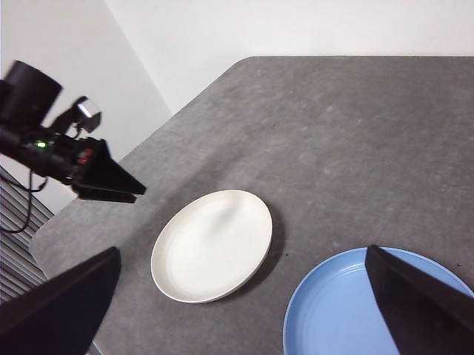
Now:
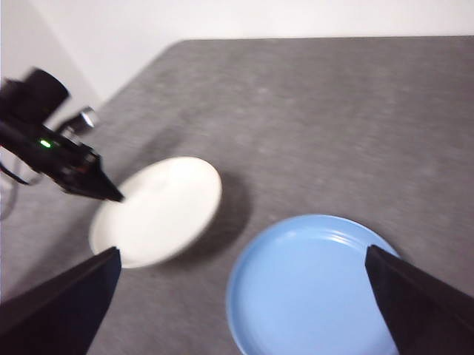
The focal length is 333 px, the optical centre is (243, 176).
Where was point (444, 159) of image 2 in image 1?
out of view
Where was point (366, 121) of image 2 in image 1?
[446, 147]
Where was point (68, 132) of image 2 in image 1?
moved
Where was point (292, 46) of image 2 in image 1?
[364, 64]
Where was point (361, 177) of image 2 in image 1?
[439, 209]
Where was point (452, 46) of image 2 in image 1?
out of view
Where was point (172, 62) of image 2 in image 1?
[239, 78]
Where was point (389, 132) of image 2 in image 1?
[473, 161]
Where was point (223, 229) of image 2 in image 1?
[281, 251]
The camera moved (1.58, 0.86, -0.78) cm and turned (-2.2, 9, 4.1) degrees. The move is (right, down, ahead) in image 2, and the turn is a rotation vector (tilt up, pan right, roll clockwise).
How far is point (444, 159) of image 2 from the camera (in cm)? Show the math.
In image 1: out of view, so can't triangulate
Depth by eye ≈ 46.3 cm
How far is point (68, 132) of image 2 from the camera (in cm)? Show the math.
In image 1: it moved, so can't triangulate
Depth by eye ≈ 46.9 cm
